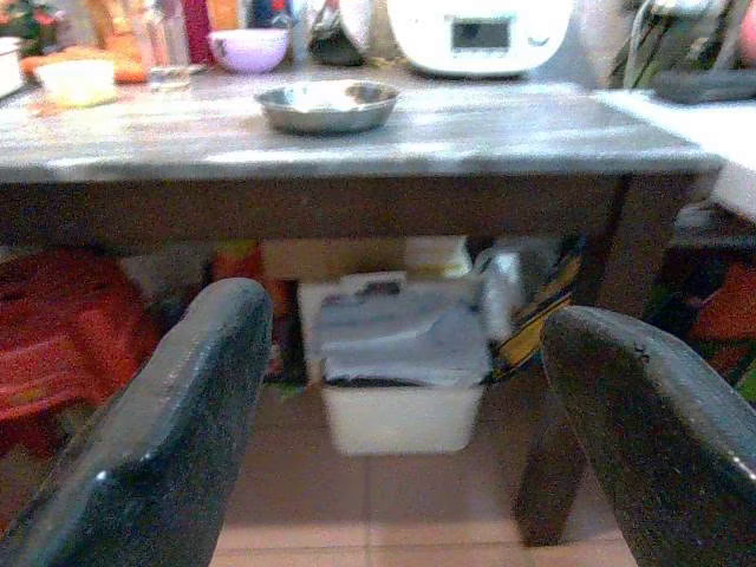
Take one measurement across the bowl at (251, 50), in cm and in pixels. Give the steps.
Physical size ≈ 12.7 cm
Opposite edges: (212, 50), (286, 50)
Size in the image = 286 - 212 = 74 px
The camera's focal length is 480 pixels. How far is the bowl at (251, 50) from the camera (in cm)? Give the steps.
Distance from the camera = focal length * physical size / size in the image = 480 * 12.7 / 74 = 82.4 cm
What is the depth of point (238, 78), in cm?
80.1
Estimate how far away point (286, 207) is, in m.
0.449
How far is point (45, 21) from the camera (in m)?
0.822
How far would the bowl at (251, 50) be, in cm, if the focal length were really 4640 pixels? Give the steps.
Distance from the camera = focal length * physical size / size in the image = 4640 * 12.7 / 74 = 796.3 cm
